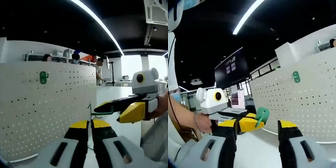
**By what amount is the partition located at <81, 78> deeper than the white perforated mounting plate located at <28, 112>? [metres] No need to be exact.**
The partition located at <81, 78> is farther from the camera than the white perforated mounting plate located at <28, 112> by 0.2 m.

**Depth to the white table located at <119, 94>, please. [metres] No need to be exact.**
The white table located at <119, 94> has a depth from the camera of 1.1 m.

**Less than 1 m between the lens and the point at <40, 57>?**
No.

